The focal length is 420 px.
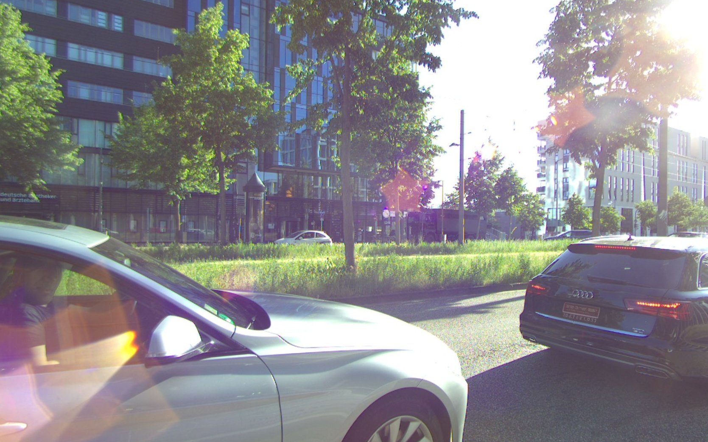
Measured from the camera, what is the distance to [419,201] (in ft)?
130

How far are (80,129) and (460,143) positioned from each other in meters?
33.3

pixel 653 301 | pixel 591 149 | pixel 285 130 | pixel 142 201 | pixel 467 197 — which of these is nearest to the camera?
pixel 653 301

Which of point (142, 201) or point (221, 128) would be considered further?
point (142, 201)

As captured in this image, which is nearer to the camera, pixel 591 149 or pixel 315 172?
pixel 591 149

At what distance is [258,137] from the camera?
19079mm

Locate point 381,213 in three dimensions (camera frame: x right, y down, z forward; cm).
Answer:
(353, -90, 5416)

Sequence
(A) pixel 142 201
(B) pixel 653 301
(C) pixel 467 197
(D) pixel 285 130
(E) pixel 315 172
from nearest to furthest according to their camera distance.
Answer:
1. (B) pixel 653 301
2. (D) pixel 285 130
3. (A) pixel 142 201
4. (C) pixel 467 197
5. (E) pixel 315 172

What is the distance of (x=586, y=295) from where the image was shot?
4.08 m

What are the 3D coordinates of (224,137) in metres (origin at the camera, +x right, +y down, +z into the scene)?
(-5.70, -3.54, 18.21)

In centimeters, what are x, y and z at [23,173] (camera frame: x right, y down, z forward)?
(-2041, -281, 2526)

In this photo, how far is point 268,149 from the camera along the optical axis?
21062mm

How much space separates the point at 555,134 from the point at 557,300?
11.9 meters

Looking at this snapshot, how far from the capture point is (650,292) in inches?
148

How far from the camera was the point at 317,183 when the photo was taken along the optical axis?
55.4m

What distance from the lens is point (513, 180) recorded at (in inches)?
1152

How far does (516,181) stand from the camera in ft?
96.2

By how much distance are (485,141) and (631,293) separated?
42931 mm

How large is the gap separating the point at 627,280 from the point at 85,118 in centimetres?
4404

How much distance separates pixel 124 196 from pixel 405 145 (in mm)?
28794

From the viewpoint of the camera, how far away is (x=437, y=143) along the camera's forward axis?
2414cm

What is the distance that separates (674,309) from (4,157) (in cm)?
2900

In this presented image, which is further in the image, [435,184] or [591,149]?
[435,184]
